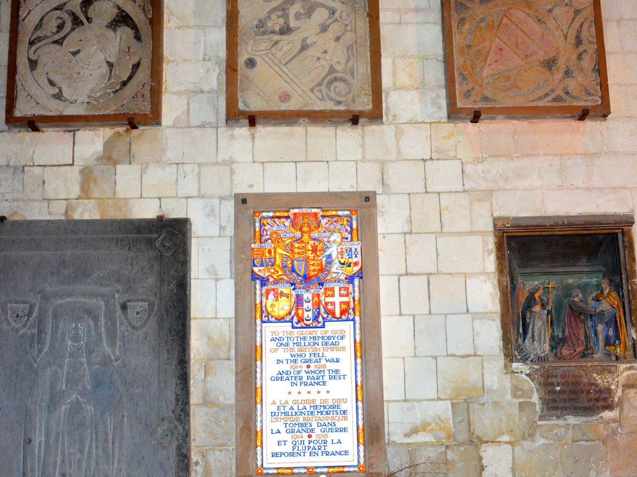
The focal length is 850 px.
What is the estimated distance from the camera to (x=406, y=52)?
608 cm

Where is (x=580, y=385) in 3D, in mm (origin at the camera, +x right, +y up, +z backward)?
(1729, -974, -5617)

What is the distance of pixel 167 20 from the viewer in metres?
6.10

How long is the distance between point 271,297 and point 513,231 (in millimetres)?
1708

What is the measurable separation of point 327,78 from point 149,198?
148cm

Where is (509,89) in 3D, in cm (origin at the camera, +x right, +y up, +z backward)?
(134, 105, -597)

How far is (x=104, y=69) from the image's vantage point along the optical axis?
5930 millimetres

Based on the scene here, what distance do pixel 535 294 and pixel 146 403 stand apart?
2.72m

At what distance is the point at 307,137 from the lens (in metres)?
5.93

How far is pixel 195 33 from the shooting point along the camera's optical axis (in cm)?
608

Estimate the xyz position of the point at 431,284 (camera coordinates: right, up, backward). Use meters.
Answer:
(0.76, -0.31, -5.74)

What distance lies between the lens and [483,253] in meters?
5.80

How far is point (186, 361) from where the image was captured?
557cm

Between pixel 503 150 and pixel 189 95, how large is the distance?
7.30ft

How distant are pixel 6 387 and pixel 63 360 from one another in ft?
1.28

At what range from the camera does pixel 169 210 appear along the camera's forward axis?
580 cm

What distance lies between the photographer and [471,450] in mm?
5518

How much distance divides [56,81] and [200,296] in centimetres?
181
